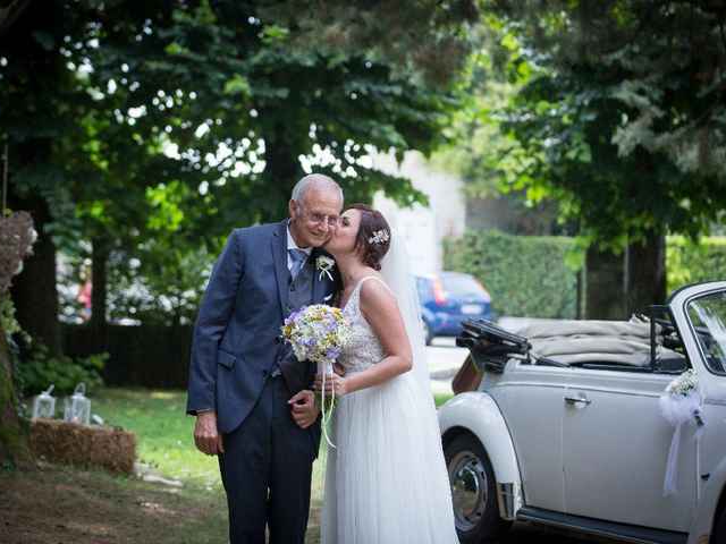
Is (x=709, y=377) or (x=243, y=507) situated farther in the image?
(x=709, y=377)

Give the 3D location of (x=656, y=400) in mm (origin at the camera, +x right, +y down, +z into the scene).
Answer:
(1676, 736, 6553)

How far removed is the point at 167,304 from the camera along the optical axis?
2036 centimetres

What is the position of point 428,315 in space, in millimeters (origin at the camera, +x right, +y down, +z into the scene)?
(1598, 1070, 28045)

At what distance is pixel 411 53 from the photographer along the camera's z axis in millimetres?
11864

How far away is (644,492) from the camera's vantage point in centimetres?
651

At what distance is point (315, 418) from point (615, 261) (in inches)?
547

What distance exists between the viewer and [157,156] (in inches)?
690

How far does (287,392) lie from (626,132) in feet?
30.6

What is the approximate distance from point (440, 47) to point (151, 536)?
630 centimetres

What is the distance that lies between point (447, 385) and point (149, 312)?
17.9 feet

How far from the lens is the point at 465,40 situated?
12376mm

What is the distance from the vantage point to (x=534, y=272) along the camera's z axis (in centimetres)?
3833

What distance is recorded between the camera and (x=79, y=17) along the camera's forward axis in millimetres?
16406

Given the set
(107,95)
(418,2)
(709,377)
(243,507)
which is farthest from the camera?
(107,95)

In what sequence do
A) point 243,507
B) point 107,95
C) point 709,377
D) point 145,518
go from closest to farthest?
point 243,507 → point 709,377 → point 145,518 → point 107,95

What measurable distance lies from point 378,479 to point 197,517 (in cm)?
348

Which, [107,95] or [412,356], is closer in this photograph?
[412,356]

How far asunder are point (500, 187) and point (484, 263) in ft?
64.7

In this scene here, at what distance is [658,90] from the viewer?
15.0m

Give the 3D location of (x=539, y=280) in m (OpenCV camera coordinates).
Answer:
(5.89, 0.28, 38.24)

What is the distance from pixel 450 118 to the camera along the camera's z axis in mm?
17840
